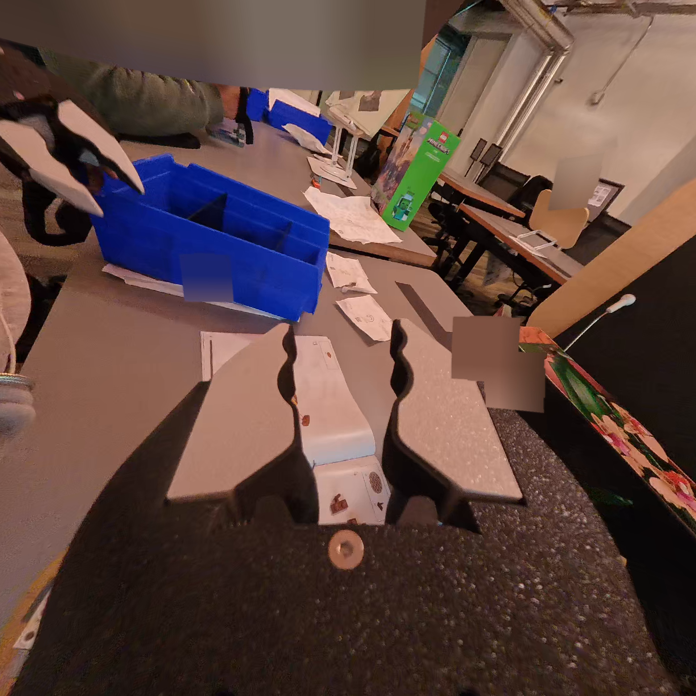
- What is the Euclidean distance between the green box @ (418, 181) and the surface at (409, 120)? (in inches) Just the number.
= 7.7
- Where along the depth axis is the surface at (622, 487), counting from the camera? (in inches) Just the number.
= 7.0
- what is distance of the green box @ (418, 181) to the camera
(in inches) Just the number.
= 31.1
